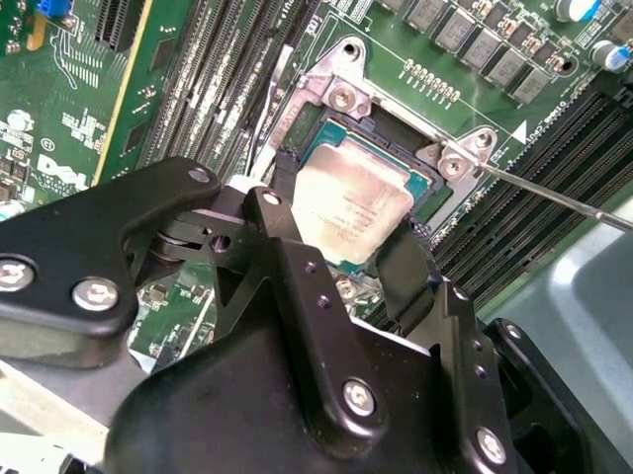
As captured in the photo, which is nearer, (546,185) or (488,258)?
(546,185)

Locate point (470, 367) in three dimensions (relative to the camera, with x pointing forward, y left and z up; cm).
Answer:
(8.4, -3.4, -2.9)

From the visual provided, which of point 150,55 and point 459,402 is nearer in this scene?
point 459,402

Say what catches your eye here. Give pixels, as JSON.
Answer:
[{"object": "thin wire locking lever", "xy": [554, 196]}]

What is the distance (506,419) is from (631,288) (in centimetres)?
9.8

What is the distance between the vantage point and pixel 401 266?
0.14 metres

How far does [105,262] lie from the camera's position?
66mm

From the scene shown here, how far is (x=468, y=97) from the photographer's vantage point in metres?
0.13

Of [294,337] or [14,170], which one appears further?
[14,170]

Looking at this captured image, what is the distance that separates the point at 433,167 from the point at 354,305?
0.243ft

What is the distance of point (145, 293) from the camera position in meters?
0.19

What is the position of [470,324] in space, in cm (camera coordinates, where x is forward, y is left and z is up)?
(10.0, -4.0, -2.3)

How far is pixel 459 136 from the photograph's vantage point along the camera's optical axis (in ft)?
0.45

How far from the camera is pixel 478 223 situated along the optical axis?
0.15 meters

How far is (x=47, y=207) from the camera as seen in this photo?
70 mm

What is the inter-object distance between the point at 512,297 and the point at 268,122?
0.13m

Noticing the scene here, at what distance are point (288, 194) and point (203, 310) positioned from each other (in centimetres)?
9.9

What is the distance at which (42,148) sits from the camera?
0.496ft
